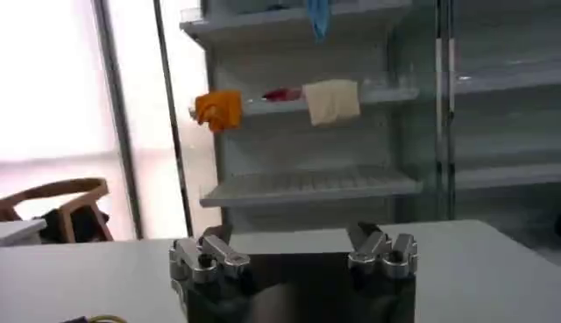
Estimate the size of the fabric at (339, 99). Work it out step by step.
True size ≈ 19.2 cm
Edge pixels: (308, 106), (358, 96)
Size in the image = √((358 − 308)² + (106 − 96)²) = 51 px
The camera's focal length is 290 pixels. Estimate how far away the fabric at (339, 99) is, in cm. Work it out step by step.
Distance = focal length × true size / size in the image = 290 × 19.2 / 51 = 109.2 cm
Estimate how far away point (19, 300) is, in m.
0.465
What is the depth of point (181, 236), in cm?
192.8
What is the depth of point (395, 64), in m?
1.387
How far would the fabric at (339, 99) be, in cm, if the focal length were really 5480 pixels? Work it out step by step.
Distance = focal length × true size / size in the image = 5480 × 19.2 / 51 = 2063.1 cm
